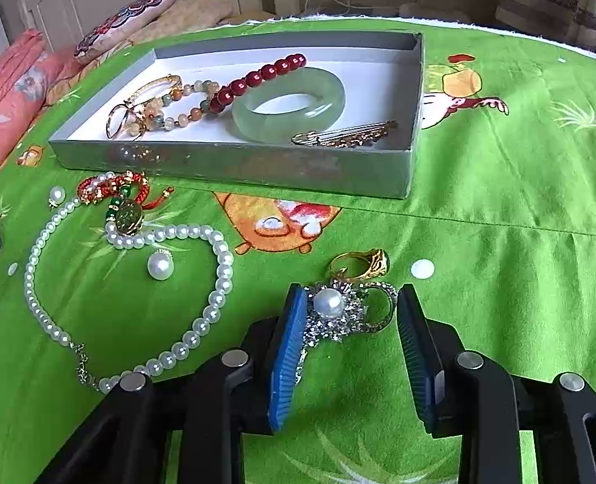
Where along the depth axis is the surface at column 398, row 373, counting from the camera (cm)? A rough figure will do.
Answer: 12
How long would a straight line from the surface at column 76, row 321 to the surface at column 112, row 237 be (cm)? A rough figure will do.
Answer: 5
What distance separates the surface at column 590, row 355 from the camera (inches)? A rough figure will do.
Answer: 4
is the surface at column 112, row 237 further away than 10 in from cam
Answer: nope
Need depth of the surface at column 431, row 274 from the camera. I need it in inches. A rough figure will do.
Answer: 5
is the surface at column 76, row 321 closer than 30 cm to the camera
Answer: yep
